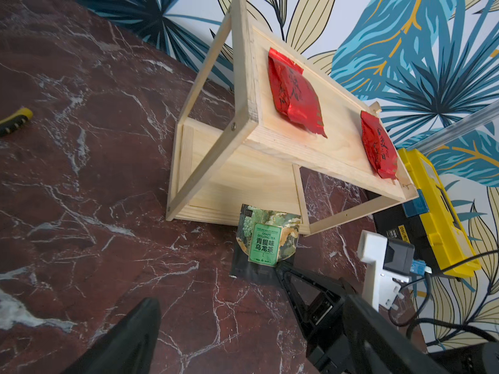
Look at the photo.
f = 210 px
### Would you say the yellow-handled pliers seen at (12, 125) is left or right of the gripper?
left

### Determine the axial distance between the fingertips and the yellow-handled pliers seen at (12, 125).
7.4 inches

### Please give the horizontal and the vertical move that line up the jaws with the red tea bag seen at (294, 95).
1.7 inches right, 2.7 inches up

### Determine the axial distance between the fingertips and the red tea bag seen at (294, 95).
6.3 inches

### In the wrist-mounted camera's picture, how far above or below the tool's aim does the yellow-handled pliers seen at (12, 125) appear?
1.5 inches up

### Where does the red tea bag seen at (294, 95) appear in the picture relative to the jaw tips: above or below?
above

